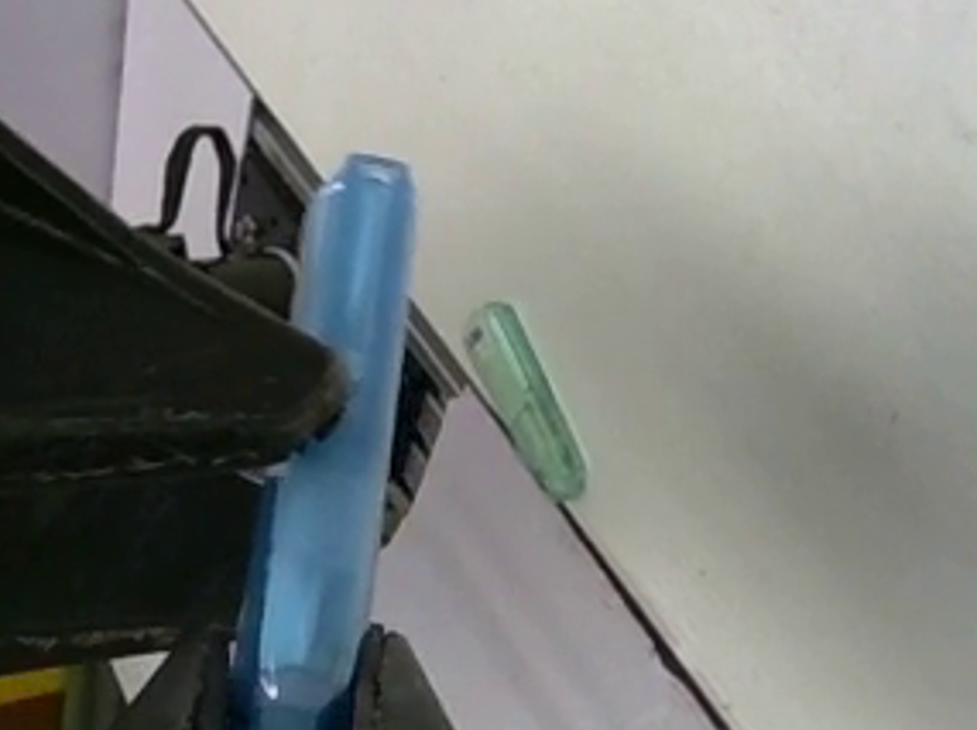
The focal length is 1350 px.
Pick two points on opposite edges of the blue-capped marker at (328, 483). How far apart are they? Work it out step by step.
Actual size ≈ 1.2 cm
Edges: (275, 476), (384, 492)
Size in pixels = √((384 − 275)² + (492 − 476)²) = 110 px
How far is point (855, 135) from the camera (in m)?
0.37
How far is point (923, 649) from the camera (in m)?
0.38
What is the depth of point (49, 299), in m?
0.15
